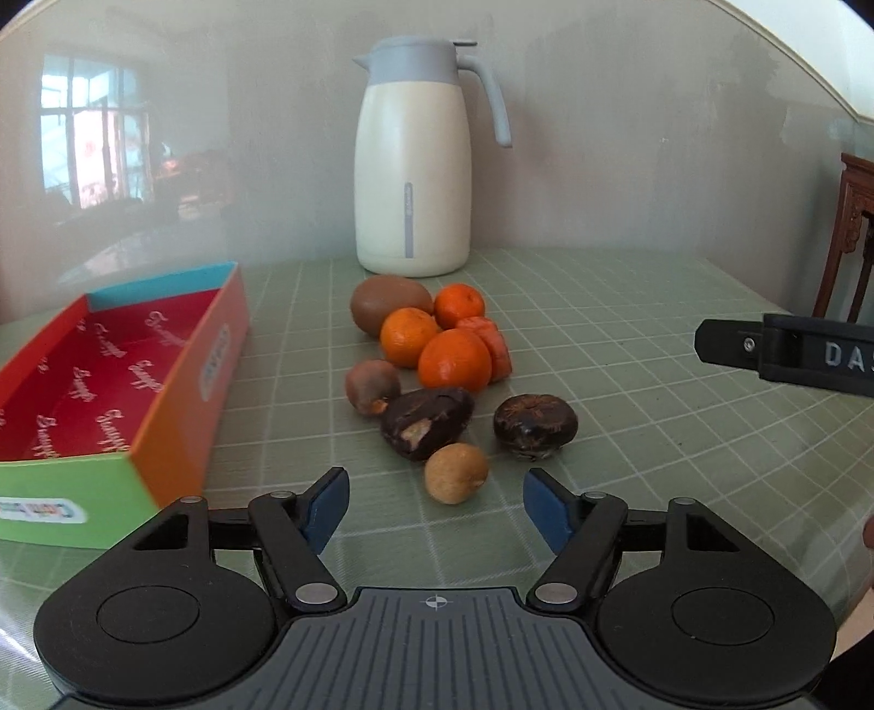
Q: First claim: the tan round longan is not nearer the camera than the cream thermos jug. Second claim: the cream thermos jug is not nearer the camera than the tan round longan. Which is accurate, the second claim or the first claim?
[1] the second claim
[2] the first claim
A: [1] the second claim
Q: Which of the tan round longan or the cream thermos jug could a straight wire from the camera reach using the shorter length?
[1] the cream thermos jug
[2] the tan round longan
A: [2] the tan round longan
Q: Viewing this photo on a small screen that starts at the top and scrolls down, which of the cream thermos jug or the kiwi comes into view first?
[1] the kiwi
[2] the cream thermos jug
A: [2] the cream thermos jug
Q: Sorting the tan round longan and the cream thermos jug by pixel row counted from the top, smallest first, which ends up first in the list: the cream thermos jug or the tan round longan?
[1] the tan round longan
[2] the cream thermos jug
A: [2] the cream thermos jug
